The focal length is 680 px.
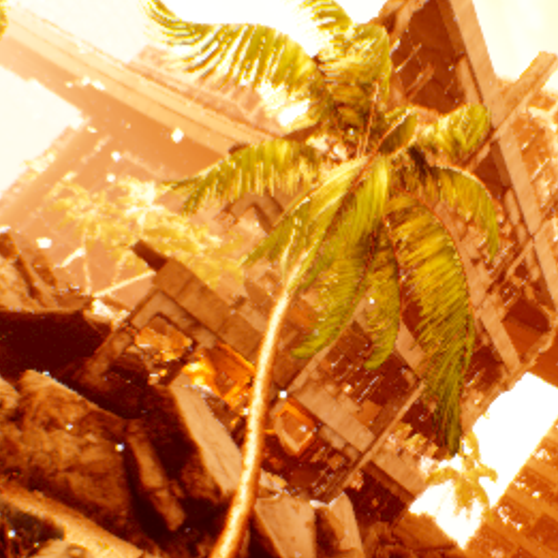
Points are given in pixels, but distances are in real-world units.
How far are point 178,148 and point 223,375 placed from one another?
121ft

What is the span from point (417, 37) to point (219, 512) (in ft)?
42.5

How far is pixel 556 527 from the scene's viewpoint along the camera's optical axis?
45025 mm

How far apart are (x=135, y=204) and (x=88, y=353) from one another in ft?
198

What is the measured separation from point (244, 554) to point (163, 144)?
62147 millimetres

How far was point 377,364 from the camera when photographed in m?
10.0

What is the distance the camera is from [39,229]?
7660 cm

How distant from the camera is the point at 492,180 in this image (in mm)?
21488

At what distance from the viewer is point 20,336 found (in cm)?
1728

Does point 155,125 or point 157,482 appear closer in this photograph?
point 157,482

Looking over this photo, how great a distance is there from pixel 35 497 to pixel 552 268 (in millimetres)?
19173

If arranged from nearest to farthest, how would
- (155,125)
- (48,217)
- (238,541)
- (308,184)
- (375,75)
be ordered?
(375,75)
(238,541)
(308,184)
(155,125)
(48,217)

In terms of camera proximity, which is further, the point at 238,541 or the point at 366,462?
the point at 366,462

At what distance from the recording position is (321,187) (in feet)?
28.6

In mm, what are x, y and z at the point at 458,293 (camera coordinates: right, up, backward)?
(2395, -194, -8848)

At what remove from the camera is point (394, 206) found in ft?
30.8

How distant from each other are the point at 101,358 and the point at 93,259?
235 ft

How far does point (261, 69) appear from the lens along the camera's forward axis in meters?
9.00

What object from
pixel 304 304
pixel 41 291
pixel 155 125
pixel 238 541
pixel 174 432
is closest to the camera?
pixel 238 541

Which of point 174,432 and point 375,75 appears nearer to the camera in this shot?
point 375,75

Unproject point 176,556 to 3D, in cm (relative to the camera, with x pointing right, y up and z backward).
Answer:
(-172, -481, -1190)

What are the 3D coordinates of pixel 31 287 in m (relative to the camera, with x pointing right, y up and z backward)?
(-6.34, -0.36, -20.00)

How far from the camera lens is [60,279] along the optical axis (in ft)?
100
